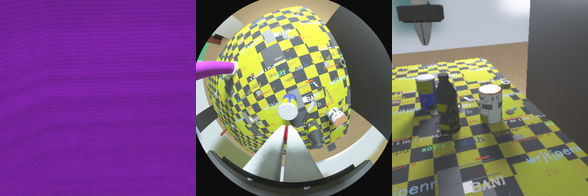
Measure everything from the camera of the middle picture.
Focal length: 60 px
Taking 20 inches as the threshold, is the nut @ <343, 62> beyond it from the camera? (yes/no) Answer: No
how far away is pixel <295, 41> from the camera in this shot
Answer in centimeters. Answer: 22.4 centimeters
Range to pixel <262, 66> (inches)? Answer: 10.2 inches
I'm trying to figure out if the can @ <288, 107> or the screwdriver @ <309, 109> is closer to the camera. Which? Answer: The can
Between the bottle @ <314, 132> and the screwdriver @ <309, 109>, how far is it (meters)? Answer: 0.116 meters
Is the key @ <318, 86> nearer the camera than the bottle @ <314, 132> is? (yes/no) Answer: No
